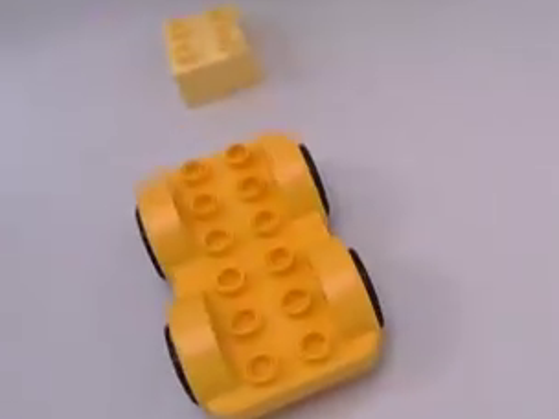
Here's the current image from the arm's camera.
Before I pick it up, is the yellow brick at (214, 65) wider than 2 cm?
Yes.
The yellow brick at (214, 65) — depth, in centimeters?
28.8 cm.
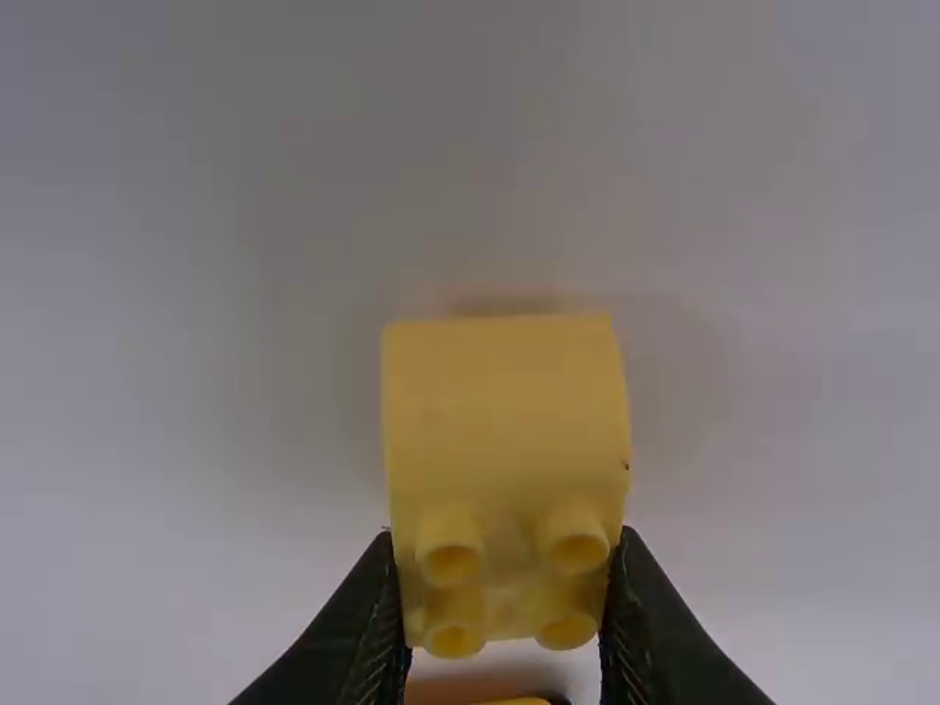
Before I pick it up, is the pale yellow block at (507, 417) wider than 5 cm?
No.
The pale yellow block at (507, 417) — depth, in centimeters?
7.6 cm.
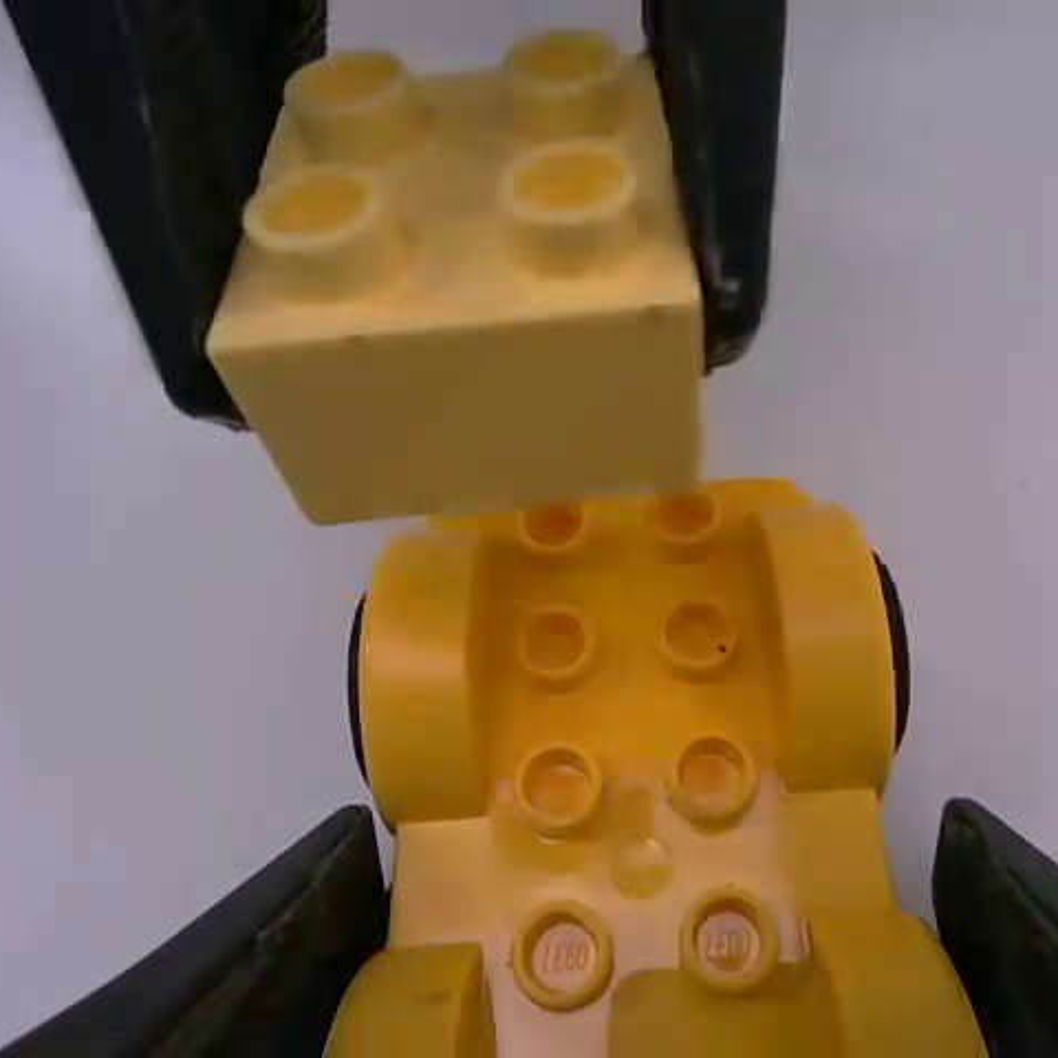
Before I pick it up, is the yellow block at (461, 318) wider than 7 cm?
No.
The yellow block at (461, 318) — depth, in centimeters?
5.9 cm.
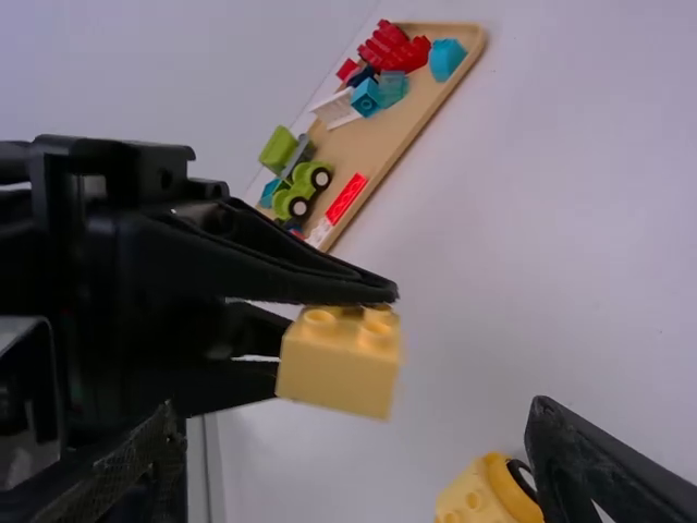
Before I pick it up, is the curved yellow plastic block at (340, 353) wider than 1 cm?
Yes.
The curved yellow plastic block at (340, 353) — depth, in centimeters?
11.6 cm.
